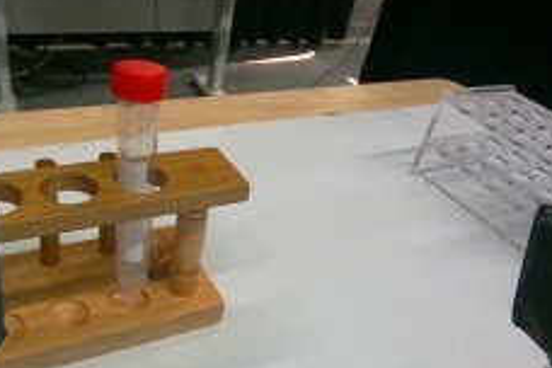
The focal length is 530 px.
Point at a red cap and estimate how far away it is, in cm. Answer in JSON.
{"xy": [139, 73], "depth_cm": 19.3}
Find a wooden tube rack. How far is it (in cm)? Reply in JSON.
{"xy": [66, 325], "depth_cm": 24.3}
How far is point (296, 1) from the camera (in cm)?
243.4
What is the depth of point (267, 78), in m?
2.198
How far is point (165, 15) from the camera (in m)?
1.793
